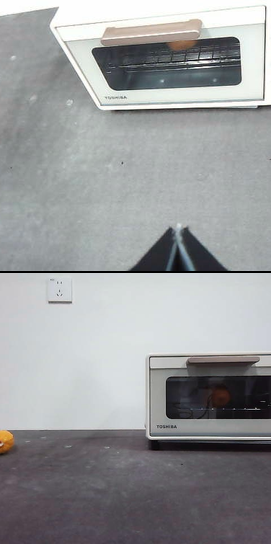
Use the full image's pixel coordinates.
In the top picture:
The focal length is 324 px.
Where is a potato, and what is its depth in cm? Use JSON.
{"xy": [181, 44], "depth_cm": 46.1}
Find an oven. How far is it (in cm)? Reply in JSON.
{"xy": [260, 65], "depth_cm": 47.0}
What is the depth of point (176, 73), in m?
0.510
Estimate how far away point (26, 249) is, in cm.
50.6
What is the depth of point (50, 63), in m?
0.749
